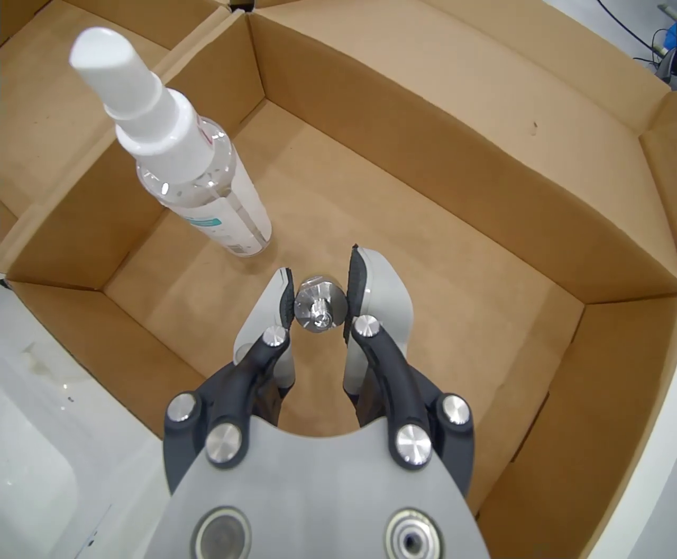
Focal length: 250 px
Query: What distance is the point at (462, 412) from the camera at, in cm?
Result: That's 7 cm.
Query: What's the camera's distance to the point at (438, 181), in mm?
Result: The camera is 177 mm from the point at (438, 181).
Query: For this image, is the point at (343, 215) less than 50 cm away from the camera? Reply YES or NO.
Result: YES
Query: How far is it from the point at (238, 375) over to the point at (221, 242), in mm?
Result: It's about 97 mm.
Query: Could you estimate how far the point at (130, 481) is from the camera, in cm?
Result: Its depth is about 16 cm.
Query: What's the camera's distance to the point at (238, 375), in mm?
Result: The point at (238, 375) sits about 74 mm away.
